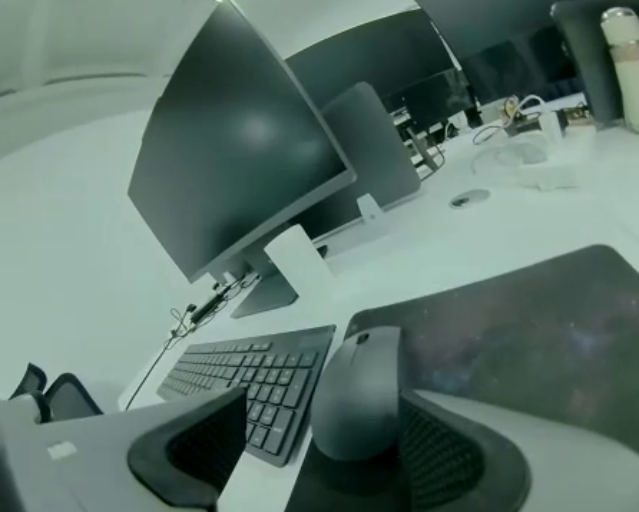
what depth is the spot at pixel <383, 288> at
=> It's roughly 0.244 m from the lens.
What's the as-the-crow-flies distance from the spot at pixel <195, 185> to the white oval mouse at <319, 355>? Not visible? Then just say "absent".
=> absent
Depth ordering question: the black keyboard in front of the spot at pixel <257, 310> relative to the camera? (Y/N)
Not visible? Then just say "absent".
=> Y
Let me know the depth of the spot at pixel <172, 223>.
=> The camera is 0.449 m from the spot at pixel <172, 223>.
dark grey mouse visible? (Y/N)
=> Y
